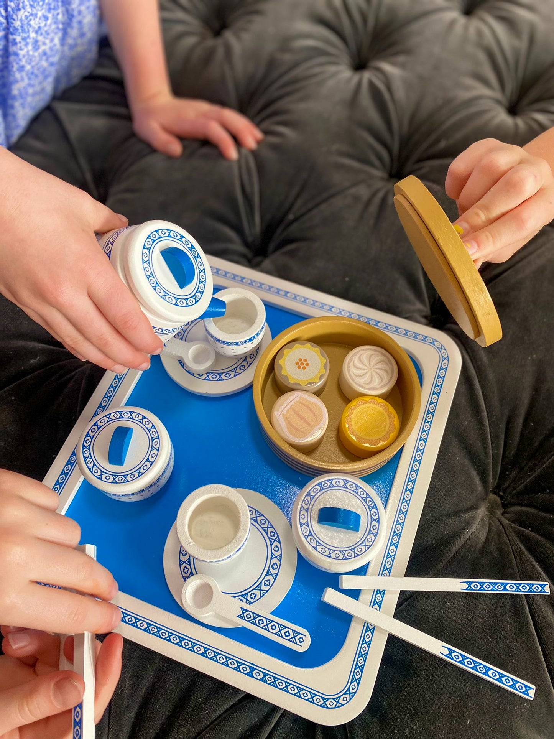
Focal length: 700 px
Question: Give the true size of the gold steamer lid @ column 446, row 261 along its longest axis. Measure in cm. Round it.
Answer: 10

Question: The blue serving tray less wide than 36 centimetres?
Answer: Yes

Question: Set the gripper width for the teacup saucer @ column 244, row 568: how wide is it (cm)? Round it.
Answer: 7

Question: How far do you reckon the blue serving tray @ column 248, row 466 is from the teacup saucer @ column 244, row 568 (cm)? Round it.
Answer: 6

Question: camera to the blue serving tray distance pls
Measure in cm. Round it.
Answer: 42

